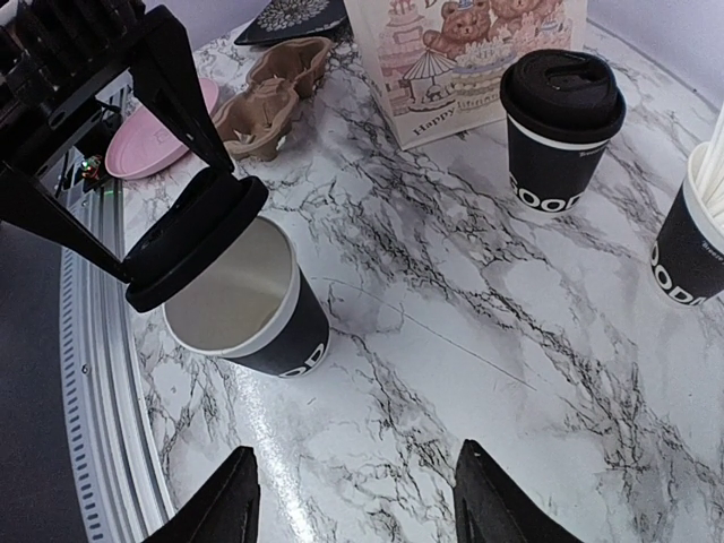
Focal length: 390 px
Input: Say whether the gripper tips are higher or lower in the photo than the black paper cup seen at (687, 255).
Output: In the photo, the gripper tips appear lower than the black paper cup seen at (687, 255).
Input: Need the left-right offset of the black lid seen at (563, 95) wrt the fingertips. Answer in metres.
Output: Approximately 0.13 m to the right.
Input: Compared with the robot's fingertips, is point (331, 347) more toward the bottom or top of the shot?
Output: Point (331, 347) is nearer the top of the shot than the robot's fingertips.
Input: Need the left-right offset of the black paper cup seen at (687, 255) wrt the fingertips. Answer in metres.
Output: Approximately 0.22 m to the right.
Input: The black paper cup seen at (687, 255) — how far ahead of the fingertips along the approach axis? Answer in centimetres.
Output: Looks like 11 cm.
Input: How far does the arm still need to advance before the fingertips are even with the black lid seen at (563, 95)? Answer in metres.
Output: 0.17 m forward.
